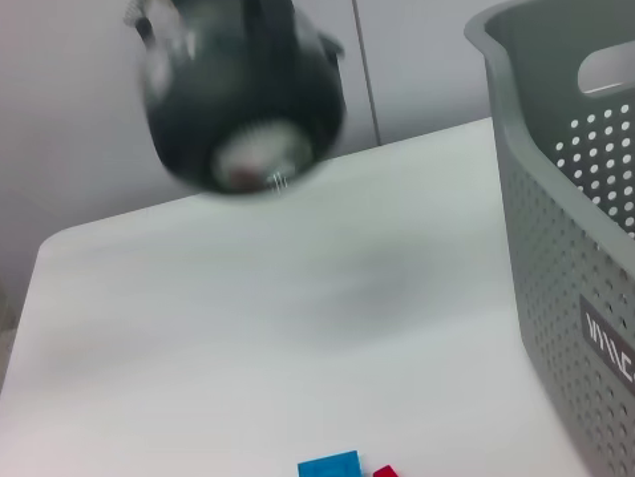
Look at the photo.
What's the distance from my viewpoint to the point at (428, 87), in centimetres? about 81.1 centimetres
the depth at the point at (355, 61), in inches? about 31.3 inches
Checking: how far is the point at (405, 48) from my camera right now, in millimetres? about 791 millimetres
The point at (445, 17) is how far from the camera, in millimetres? about 780 millimetres
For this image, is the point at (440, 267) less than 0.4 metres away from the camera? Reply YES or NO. NO
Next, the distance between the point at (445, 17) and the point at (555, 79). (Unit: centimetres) about 36.6 centimetres
